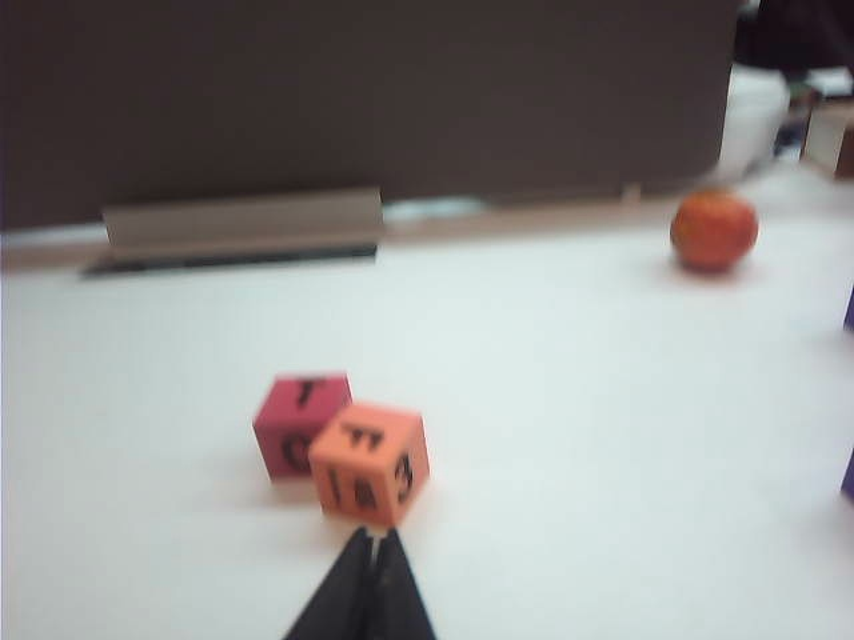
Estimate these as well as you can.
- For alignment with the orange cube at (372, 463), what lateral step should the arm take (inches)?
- My estimate is 1.1 inches left.
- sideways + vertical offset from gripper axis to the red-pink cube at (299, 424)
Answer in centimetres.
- The gripper should go 7.9 centimetres left and 17.1 centimetres down.
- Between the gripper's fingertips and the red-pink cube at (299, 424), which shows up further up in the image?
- In the image, the red-pink cube at (299, 424) appears further up.
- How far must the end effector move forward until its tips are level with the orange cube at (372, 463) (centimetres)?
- 18.1 centimetres from the fingertips.
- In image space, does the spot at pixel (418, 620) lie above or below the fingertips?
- The spot at pixel (418, 620) appears below the fingertips in the shot.
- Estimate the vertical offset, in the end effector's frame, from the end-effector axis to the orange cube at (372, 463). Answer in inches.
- The gripper's vertical error to the orange cube at (372, 463), expressed in its own frame, is 6.4 inches down.
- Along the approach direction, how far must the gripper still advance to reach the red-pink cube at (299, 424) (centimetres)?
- Something like 22.2 centimetres.
